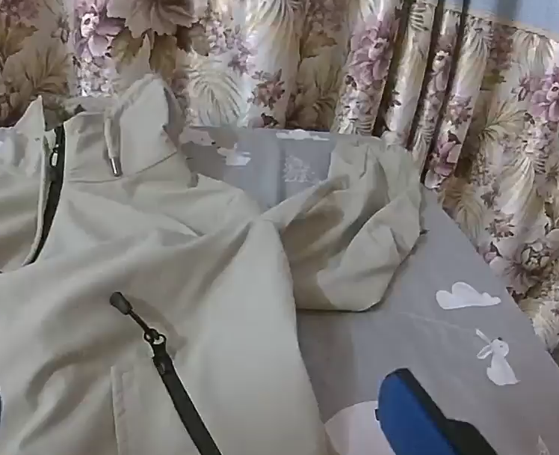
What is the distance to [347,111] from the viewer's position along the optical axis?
0.733 metres

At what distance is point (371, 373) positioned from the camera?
33.1cm

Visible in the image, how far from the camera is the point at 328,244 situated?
1.388ft

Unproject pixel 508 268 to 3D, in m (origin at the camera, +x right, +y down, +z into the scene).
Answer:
(0.481, 0.079, 0.872)

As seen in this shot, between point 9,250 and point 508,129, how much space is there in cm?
84.2

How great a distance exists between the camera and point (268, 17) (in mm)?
610

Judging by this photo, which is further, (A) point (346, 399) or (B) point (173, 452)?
(A) point (346, 399)

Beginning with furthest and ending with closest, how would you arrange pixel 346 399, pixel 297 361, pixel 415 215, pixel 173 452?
pixel 415 215, pixel 346 399, pixel 297 361, pixel 173 452

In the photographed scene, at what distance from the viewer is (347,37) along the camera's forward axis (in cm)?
72.3

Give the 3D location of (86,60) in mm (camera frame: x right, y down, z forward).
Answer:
(-284, -258, 625)

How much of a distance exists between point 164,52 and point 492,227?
689 millimetres

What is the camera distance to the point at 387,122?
768mm

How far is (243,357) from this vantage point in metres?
0.281

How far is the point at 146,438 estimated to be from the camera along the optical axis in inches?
9.52

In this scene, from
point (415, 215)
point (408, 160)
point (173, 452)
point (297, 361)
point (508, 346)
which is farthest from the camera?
point (408, 160)

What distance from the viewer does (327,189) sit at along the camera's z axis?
18.44 inches

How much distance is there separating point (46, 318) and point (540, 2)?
89.2 centimetres

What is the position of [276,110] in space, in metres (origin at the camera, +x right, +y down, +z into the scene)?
(-0.001, -0.180, 0.700)

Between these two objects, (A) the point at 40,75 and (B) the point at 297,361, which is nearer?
(B) the point at 297,361

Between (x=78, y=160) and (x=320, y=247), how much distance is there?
256mm

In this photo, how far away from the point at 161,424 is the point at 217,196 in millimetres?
253

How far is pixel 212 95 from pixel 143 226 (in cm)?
38.5

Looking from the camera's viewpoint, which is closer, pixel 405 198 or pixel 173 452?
pixel 173 452
